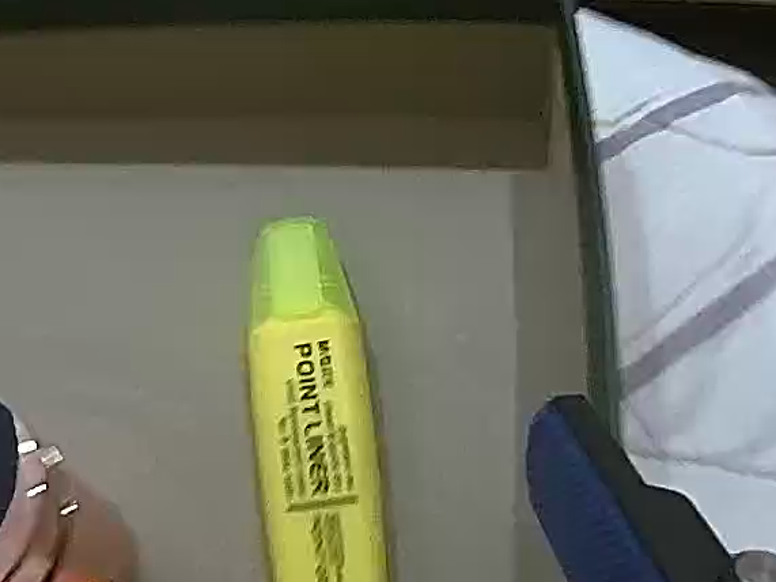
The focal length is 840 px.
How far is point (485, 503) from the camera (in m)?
0.173
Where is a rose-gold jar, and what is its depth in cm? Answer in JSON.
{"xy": [60, 552], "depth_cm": 13.9}
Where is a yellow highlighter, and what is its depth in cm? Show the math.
Location: (317, 441)
Endpoints: (256, 443), (373, 431)
Apparent span = sqrt((373 - 256)^2 + (443 - 431)^2) = 118 px
Real span ≈ 2.5 cm
Distance from the camera = focal length * real span / apparent span = 840 * 2.5 / 118 = 17.8 cm
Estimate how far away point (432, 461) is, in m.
0.181
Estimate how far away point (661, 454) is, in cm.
17.2
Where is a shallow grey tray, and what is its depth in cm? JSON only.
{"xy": [82, 159], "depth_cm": 25.7}
